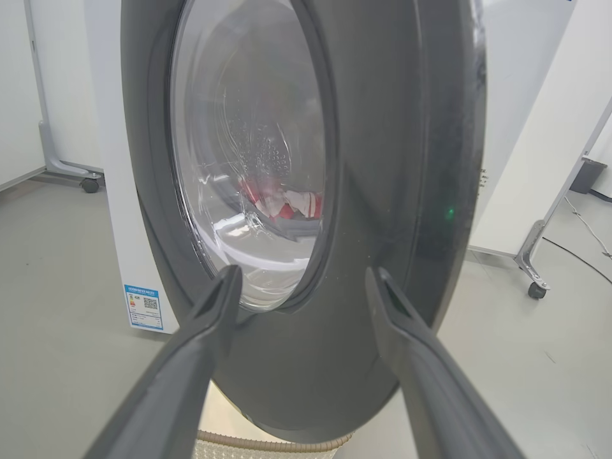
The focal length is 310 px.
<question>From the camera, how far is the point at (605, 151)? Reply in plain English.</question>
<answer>The estimated depth of the point at (605, 151) from the camera is 2.761 m.</answer>
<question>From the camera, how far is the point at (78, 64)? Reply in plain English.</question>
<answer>The estimated depth of the point at (78, 64) from the camera is 0.996 m.</answer>
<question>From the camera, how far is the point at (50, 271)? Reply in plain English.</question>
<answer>The estimated depth of the point at (50, 271) from the camera is 0.779 m.</answer>
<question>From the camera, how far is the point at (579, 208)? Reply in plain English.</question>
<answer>The estimated depth of the point at (579, 208) from the camera is 2.387 m.</answer>
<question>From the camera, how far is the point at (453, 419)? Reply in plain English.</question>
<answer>The estimated depth of the point at (453, 419) from the camera is 0.054 m.</answer>
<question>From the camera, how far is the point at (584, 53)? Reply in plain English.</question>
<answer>The estimated depth of the point at (584, 53) from the camera is 0.861 m.</answer>
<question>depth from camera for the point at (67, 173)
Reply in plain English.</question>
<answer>The point at (67, 173) is at a depth of 1.182 m.</answer>
